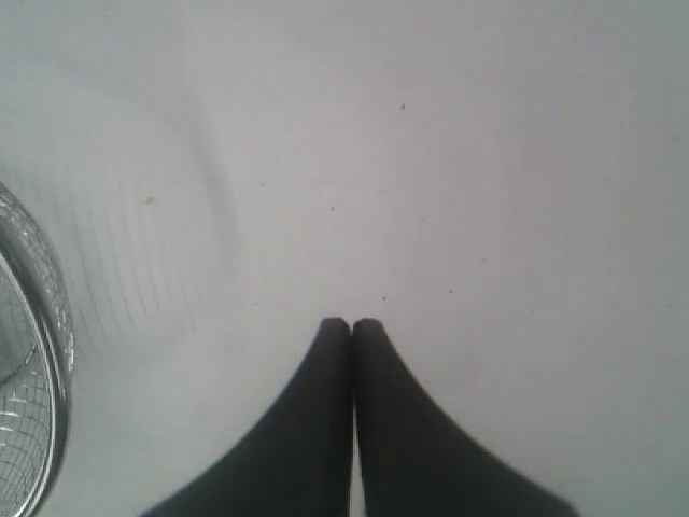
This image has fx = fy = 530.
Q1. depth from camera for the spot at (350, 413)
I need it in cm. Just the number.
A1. 9.3

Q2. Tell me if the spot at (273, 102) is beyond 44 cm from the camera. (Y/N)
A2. N

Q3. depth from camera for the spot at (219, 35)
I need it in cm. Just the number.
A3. 18.8

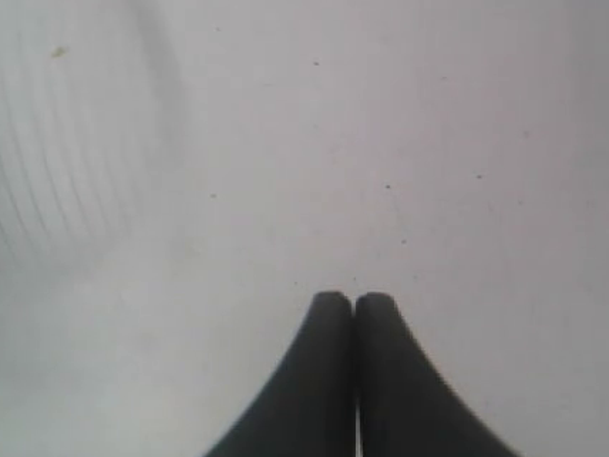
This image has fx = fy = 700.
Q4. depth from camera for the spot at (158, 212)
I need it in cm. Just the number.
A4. 22.0

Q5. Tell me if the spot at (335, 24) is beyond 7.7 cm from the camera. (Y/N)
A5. Y

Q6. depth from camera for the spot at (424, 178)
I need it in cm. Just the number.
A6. 20.2

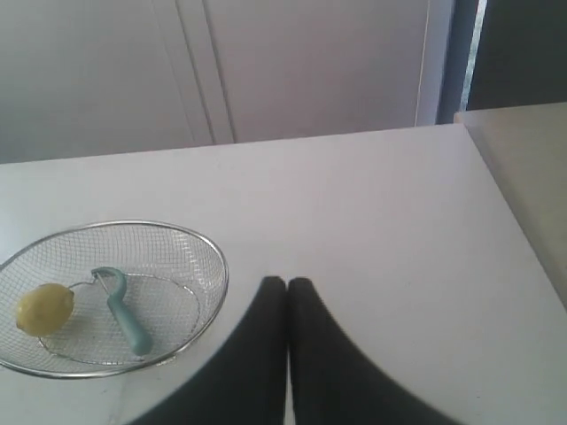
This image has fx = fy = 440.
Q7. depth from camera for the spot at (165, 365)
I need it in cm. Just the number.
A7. 49.7

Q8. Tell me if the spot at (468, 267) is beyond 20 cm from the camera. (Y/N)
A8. Y

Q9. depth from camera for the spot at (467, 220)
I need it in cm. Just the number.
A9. 59.8

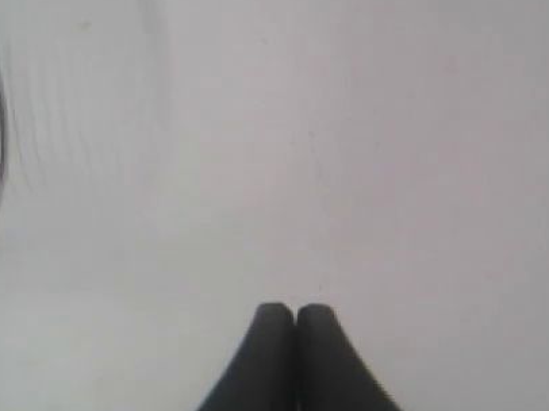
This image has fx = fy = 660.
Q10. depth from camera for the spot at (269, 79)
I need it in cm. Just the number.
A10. 27.2

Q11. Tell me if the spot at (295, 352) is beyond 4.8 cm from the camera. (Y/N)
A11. Y

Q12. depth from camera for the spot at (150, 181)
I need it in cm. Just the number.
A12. 28.7

